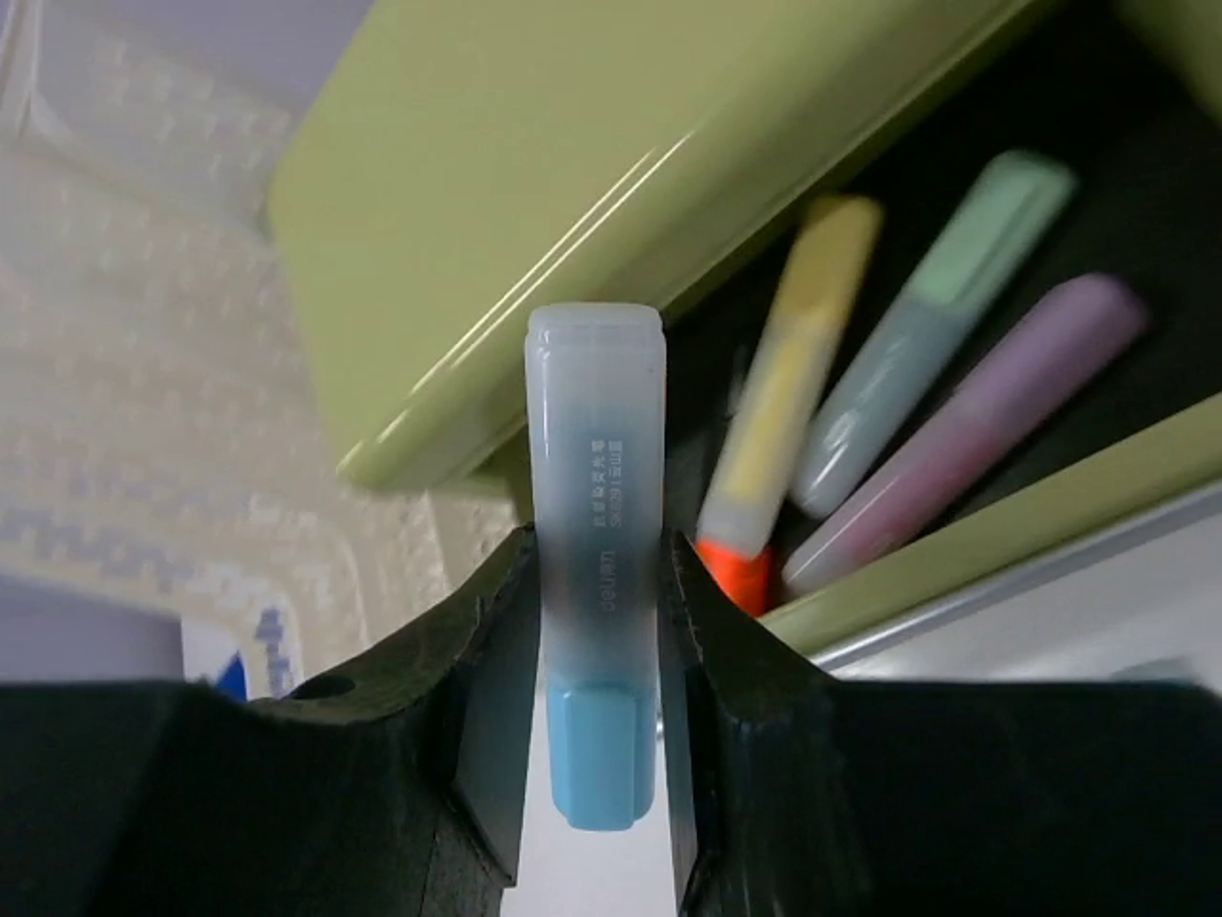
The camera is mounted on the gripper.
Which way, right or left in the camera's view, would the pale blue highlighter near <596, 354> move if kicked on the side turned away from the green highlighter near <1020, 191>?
right
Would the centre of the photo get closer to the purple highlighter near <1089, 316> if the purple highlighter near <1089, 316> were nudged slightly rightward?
no
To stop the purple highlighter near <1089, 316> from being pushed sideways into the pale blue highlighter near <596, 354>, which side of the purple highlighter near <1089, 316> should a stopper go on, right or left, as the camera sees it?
left
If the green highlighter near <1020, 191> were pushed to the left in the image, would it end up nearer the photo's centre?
yes
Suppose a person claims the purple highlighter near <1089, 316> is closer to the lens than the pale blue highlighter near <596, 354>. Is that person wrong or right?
wrong
